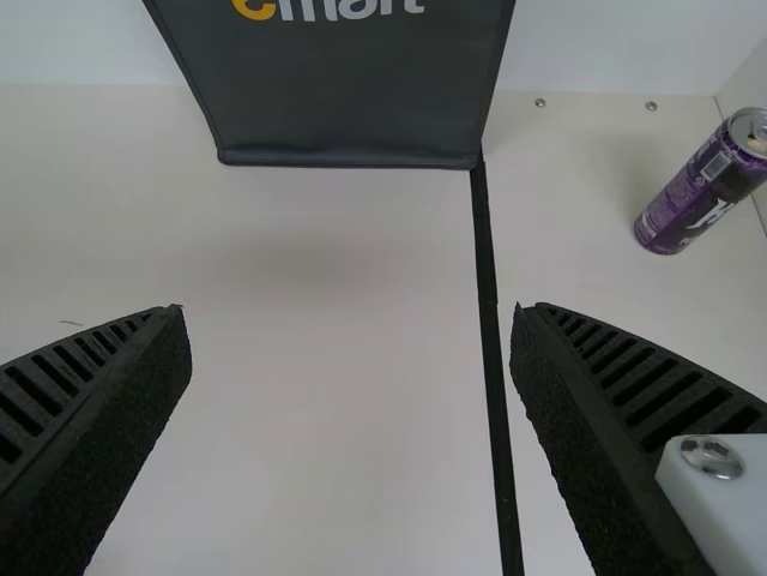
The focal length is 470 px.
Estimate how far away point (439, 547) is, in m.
0.378
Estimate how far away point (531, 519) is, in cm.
38.7
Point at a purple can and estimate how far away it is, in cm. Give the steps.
Location: (725, 171)
Edges: (688, 162), (734, 204)
Size in the image = √((734 - 688)² + (204 - 162)²) = 62 px
Physical size ≈ 5.3 cm
Depth = focal length · physical size / size in the image = 470 · 5.3 / 62 = 40.2 cm
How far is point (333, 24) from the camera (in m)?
0.381
